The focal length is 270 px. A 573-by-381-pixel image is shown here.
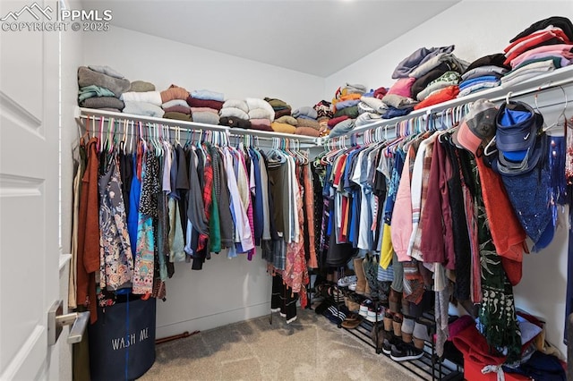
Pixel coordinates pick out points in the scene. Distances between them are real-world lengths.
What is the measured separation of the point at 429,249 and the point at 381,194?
1.77ft

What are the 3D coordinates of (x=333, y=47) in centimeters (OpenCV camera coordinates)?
(45, -138, 257)

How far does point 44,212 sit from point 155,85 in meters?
2.07

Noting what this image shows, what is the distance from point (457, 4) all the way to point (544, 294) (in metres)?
2.00

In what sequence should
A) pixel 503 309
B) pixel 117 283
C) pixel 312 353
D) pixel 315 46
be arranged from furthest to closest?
1. pixel 315 46
2. pixel 312 353
3. pixel 117 283
4. pixel 503 309

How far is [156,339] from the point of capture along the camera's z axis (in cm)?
227

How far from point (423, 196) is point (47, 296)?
160cm

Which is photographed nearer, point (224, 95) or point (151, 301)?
point (151, 301)

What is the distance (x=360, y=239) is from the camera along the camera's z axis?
1.97 metres

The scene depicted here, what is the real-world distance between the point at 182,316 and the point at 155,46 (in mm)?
2415

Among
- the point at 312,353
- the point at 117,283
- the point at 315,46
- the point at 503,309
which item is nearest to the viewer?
the point at 503,309

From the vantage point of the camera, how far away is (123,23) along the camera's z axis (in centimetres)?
215

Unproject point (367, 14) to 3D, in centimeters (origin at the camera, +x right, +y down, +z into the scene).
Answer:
(63, -137, 208)

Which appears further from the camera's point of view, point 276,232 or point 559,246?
point 276,232

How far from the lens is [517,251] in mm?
1284

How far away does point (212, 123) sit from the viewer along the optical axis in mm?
2221

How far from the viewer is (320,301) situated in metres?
2.92

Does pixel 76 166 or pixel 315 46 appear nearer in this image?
pixel 76 166

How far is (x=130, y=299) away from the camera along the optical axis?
1884mm

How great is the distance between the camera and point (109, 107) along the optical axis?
187 cm

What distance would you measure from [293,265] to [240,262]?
650 mm

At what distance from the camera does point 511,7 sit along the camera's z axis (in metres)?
1.66

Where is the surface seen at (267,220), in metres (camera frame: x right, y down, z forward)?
(-0.16, 0.24, 2.16)
